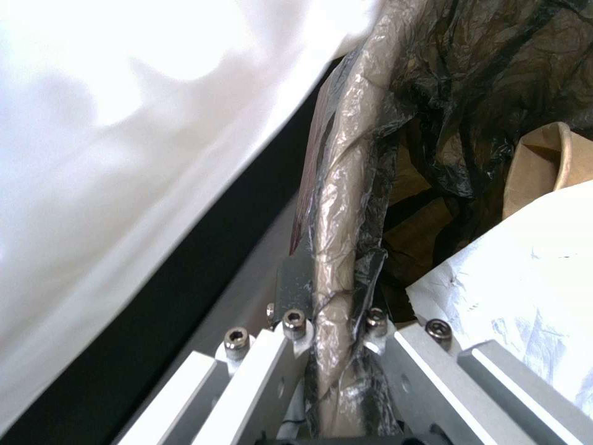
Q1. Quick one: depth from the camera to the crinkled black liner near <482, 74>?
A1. The depth is 18.3 cm.

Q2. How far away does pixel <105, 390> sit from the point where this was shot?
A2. Close to 21.6 cm.

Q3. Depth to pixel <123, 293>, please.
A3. Estimated at 22.9 cm.

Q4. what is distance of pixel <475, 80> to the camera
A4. Close to 18.5 cm.

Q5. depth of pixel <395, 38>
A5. Estimated at 12.1 cm.

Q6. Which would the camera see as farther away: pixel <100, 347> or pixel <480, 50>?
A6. Pixel <100, 347> is the farther one.

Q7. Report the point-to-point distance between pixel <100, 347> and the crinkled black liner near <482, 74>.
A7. About 29.0 cm apart.

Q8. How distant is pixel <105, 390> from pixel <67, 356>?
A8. That's roughly 3.1 cm.

